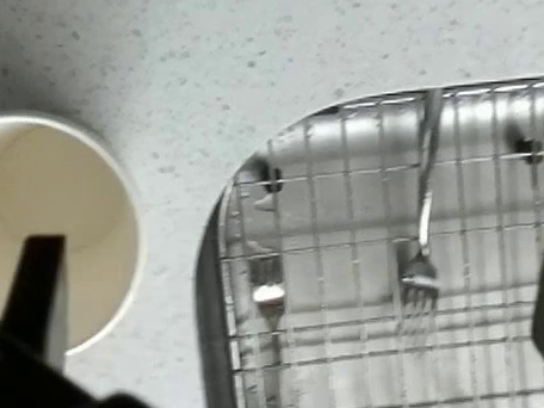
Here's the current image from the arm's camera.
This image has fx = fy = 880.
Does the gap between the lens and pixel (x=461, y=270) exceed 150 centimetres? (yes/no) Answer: no
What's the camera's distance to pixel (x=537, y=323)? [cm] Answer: 17 centimetres.
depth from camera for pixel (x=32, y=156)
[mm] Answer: I'd say 399 millimetres.
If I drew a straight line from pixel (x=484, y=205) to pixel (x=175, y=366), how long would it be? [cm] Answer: They're about 33 centimetres apart.
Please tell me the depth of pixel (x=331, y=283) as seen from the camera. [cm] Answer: 68 centimetres, roughly.
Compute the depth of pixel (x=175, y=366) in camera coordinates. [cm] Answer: Approximately 44 centimetres.
